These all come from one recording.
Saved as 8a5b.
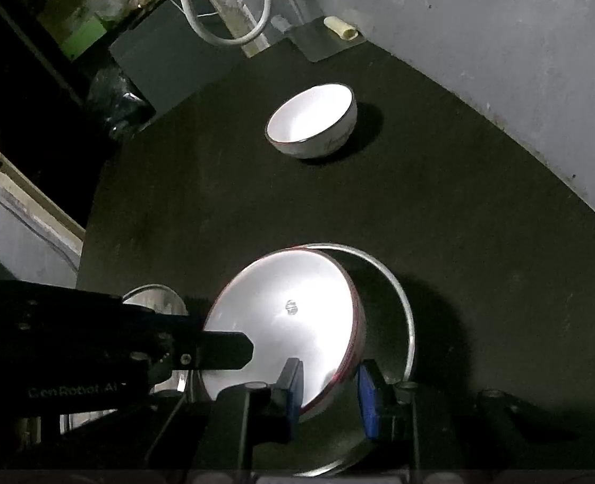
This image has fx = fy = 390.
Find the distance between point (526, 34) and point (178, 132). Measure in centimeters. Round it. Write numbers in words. Fifty centimetres.
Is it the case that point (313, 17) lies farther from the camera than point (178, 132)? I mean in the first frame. Yes.
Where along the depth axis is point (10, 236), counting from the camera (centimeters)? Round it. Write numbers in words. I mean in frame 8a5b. Ninety-three centimetres.
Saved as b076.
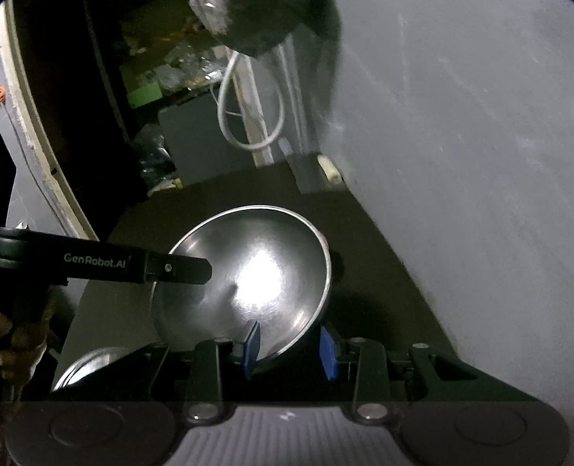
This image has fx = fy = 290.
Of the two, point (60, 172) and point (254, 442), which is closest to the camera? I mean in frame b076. Point (254, 442).
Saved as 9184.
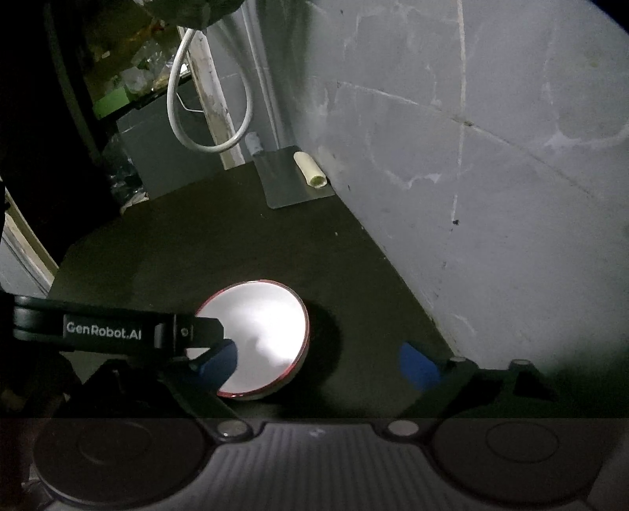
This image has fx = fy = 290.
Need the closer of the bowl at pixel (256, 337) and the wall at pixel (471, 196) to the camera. The wall.
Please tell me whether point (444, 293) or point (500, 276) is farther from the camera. Point (444, 293).
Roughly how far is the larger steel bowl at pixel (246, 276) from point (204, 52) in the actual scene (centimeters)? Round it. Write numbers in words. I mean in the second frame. Two hundred eight centimetres.
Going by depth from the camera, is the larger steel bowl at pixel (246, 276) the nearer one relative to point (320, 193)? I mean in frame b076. Yes.
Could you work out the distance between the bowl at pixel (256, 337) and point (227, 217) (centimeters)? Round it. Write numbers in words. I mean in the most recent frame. Twenty centimetres.
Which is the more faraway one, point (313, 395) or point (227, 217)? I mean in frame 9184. Point (227, 217).
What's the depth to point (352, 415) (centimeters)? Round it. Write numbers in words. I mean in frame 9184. Seventeen centimetres.
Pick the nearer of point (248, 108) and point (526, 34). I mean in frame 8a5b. Point (526, 34).
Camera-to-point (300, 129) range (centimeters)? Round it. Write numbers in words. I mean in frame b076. Seventy-nine centimetres.
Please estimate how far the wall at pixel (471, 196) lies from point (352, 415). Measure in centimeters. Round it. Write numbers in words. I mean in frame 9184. Fourteen centimetres.
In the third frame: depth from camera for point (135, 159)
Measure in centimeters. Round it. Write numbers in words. Eighty-eight centimetres.
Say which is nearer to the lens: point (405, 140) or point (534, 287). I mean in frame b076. Point (534, 287).
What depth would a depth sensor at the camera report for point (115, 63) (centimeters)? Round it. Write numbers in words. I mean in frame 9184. One hundred fifteen centimetres.
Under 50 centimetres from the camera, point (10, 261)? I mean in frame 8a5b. No.
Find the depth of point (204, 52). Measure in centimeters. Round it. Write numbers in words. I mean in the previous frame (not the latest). One hundred seventy centimetres.
